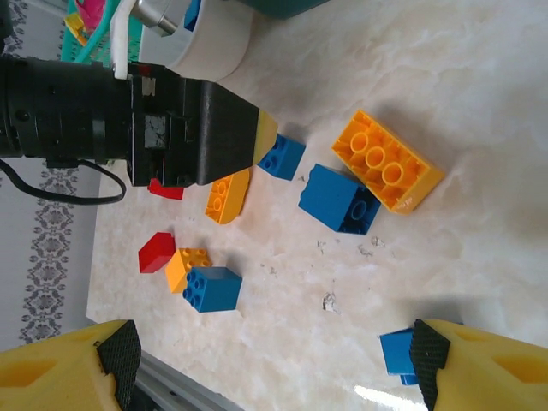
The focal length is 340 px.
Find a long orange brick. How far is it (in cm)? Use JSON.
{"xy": [388, 163], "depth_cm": 19.3}
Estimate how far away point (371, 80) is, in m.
0.234
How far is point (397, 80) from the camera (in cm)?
21.8
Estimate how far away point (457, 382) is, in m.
0.072
